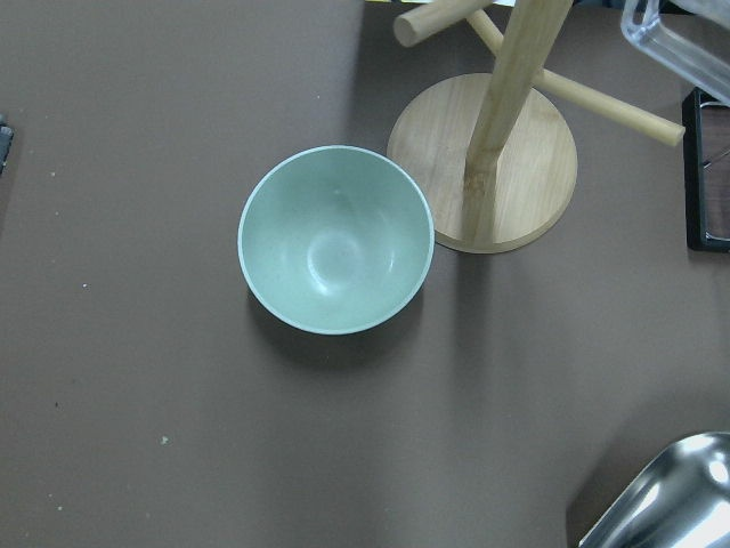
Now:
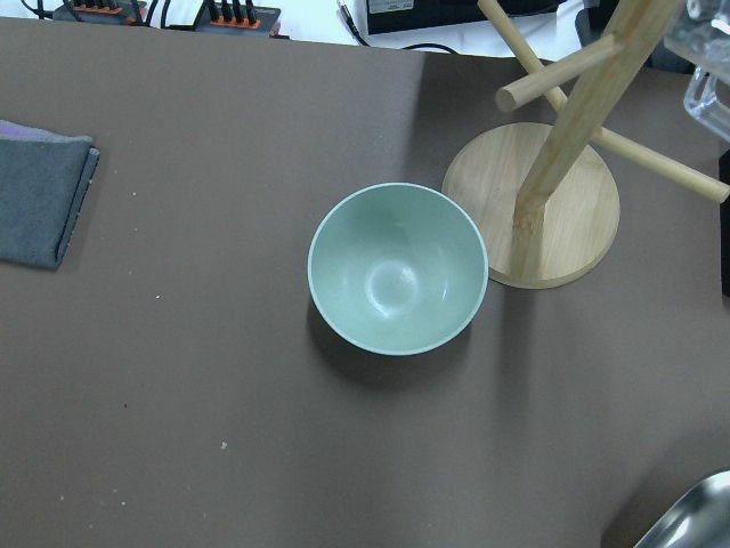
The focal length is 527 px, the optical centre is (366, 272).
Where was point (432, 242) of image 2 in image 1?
[377, 209]
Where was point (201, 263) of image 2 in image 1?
[130, 246]
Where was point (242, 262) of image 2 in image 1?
[174, 242]
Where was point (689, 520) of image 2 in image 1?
[659, 485]
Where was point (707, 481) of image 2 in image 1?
[676, 445]
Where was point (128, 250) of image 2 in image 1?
[50, 237]
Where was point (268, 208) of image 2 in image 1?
[200, 182]
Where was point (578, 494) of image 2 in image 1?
[542, 468]
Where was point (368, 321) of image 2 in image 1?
[312, 298]
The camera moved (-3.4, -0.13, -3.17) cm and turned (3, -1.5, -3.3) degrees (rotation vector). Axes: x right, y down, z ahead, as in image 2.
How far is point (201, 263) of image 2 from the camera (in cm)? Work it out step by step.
Same point in image 1: (130, 246)
Lens distortion: small
Corrected for the turn = (130, 246) rotated by (-3, 1.5, 3.3) degrees = (148, 261)
Parallax in x = 148 - 201 = -53 px
Pixels from centre = 148 - 366 = -218 px
Depth = (focal length * move right - pixels from centre * move ahead) / parallax = (527 * (-3.4) - (-218) * (-3.17)) / (-53) = (-1791.8 - 691.06) / (-53) = -2482.86 / (-53) = 46.8 cm
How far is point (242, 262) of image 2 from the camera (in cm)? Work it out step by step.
Same point in image 1: (174, 242)
Lens distortion: small
Corrected for the turn = (174, 242) rotated by (-3, 1.5, 3.3) degrees = (191, 259)
Parallax in x = 191 - 242 = -51 px
Pixels from centre = 191 - 366 = -175 px
Depth = (focal length * move right - pixels from centre * move ahead) / parallax = (527 * (-3.4) - (-175) * (-3.17)) / (-51) = (-1791.8 - 554.75) / (-51) = -2346.55 / (-51) = 46.0 cm
